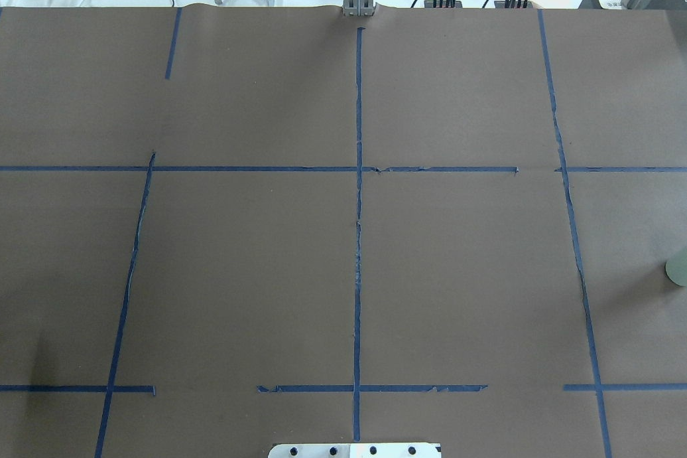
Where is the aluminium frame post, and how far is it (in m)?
(357, 0), 0.991 m
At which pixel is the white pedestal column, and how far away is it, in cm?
(319, 453), 70.8 cm
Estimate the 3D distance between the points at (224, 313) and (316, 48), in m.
0.582
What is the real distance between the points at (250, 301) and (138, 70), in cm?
56.1
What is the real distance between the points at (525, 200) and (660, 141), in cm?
31.5
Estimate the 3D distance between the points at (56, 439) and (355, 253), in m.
0.553
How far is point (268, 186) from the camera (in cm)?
88.8
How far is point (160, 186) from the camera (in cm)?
88.1
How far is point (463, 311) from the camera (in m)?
0.799
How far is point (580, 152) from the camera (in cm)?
91.3
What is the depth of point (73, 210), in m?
0.857
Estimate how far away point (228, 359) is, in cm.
76.8
